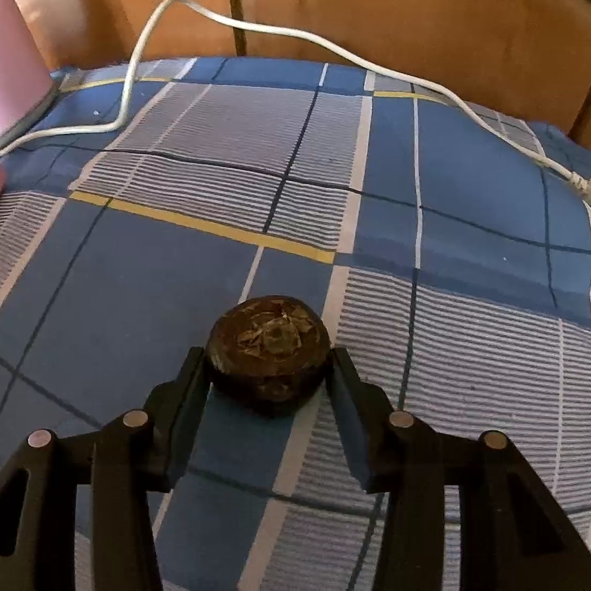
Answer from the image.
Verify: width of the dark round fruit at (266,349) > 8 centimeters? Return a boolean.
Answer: False
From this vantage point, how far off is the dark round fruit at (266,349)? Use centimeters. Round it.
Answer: Roughly 10 centimeters.
